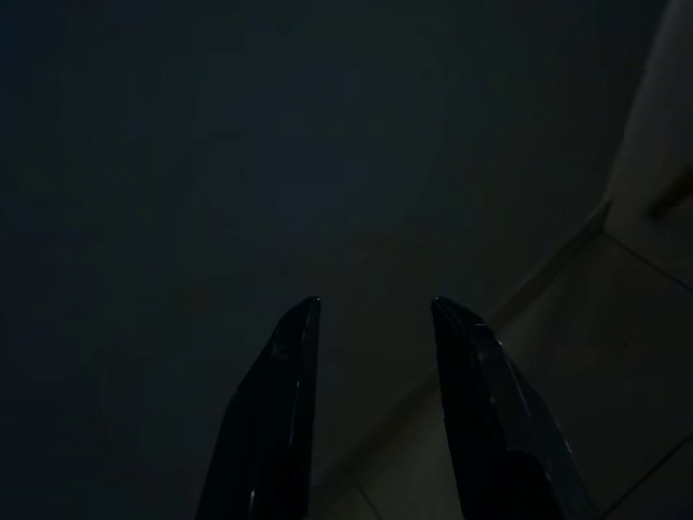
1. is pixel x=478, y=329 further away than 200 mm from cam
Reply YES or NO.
NO.
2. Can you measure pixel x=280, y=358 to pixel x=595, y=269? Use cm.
91.4
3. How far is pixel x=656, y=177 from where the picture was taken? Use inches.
31.8
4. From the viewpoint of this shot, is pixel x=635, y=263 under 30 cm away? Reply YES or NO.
NO.
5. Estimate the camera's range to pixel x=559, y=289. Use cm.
86.0
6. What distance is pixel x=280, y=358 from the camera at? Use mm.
84
